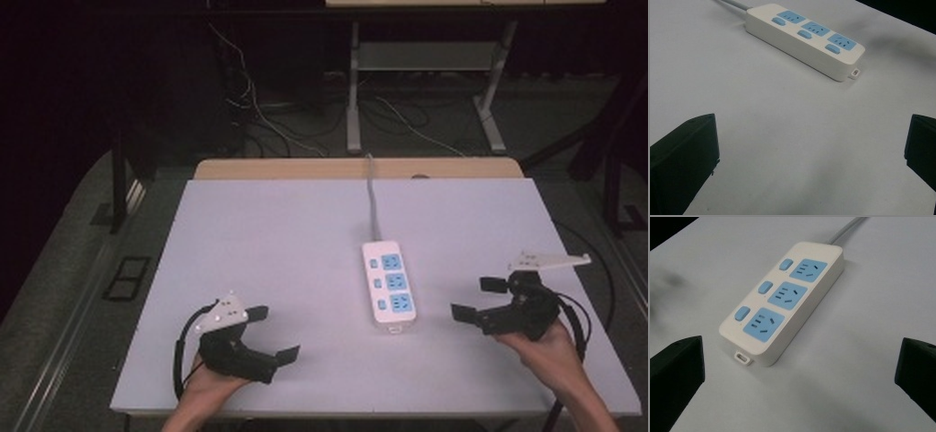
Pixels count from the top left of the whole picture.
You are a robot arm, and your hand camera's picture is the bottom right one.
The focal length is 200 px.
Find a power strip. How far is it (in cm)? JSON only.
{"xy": [782, 299], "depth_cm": 21.5}
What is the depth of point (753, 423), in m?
0.18
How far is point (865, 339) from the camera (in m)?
0.19
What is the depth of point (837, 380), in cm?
17.7
